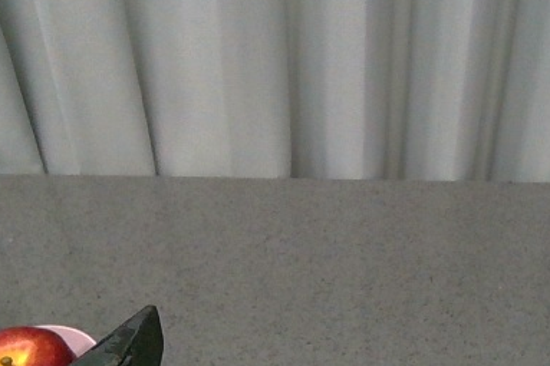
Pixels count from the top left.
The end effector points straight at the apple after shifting 21.2 cm to the left and 19.9 cm down.
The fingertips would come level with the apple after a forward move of 17.5 cm.
